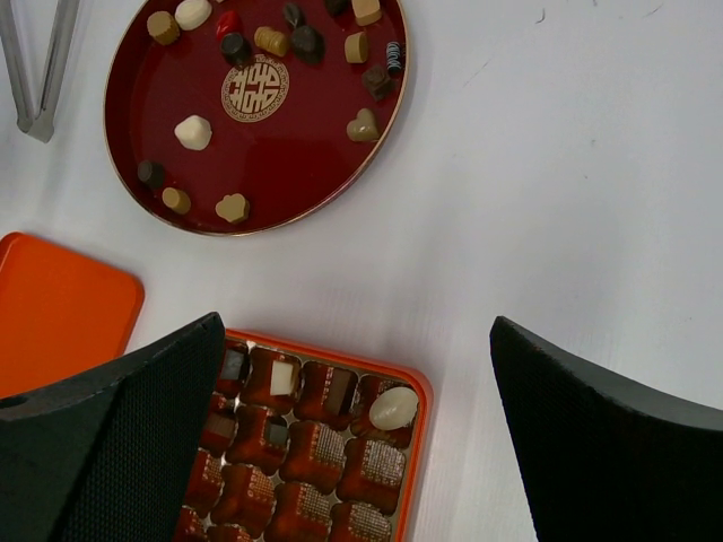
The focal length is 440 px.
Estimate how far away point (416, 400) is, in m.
0.318
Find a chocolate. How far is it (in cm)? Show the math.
Position in the image: (307, 42)
Endpoints: (308, 26), (308, 63)
Apparent span = 63 − 26 = 37 px
Physical span ≈ 3.2 cm
Depth = focal length × physical span ÷ apparent span = 440 × 3.2 ÷ 37 = 38.1 cm
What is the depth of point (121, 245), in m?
0.428
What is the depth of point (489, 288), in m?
0.341
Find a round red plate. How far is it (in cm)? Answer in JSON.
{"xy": [289, 160], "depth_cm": 39.6}
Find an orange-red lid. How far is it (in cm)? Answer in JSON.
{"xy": [69, 305], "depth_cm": 42.9}
